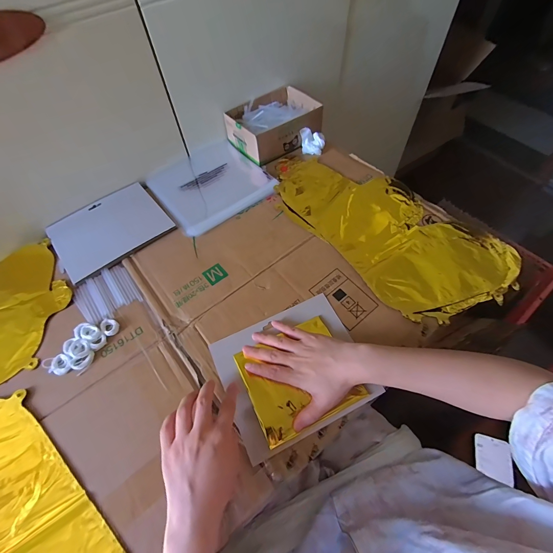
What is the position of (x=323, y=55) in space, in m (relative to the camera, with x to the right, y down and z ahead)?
(0.114, -0.537, 0.707)

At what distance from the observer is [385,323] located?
440 millimetres

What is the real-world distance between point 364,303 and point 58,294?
497mm

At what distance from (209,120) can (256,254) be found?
1.259 ft

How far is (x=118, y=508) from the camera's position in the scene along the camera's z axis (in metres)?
0.328

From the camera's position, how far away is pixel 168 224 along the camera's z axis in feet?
1.805

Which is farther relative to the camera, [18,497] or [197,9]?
[197,9]

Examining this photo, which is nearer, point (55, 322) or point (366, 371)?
point (366, 371)

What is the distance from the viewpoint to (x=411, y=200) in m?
0.568

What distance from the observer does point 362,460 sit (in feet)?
1.583

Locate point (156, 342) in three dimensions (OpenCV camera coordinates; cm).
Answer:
(-17.7, 9.7, 43.1)

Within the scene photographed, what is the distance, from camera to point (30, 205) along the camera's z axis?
1.772ft

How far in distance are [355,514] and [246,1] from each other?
919mm

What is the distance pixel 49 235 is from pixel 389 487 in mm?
722

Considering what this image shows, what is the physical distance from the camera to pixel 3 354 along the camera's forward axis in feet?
1.397

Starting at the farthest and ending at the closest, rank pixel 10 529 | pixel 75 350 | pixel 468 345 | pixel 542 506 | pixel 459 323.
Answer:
pixel 459 323
pixel 468 345
pixel 75 350
pixel 10 529
pixel 542 506

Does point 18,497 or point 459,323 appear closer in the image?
point 18,497

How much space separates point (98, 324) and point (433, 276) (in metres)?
0.538

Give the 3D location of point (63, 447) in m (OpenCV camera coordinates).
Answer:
(-0.263, 0.212, 0.360)

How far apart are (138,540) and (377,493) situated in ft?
1.073

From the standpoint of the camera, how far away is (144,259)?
51.3 centimetres

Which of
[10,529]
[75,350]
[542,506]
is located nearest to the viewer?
[542,506]

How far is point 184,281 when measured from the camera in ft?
1.594
